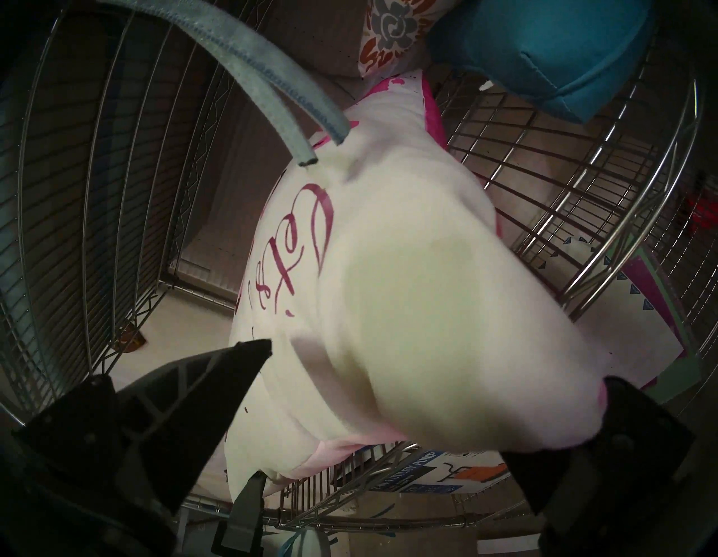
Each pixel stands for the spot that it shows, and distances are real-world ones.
Distance, the spot at pixel (594, 93) to the spot at pixel (552, 234)? No need to be exact. Don't use digits.
Fifty-one centimetres
Give the range difference of the spot at pixel (558, 173) relative to the spot at pixel (583, 171). No need to be exact. Don't use digits.
Forty-six centimetres
For this image, determine the depth of the spot at pixel (260, 26). No need to be exact. Don't use digits.
Forty-seven centimetres
Camera distance of the spot at pixel (219, 415)? No need to be exact. Don't use digits.
Eight centimetres
From where the camera stands, is the spot at pixel (594, 93) or the spot at pixel (552, 234) closer?
The spot at pixel (594, 93)
How far is the spot at pixel (222, 104) from me, looking through this camera? No need to be exact. Don't use digits.
Forty-six centimetres
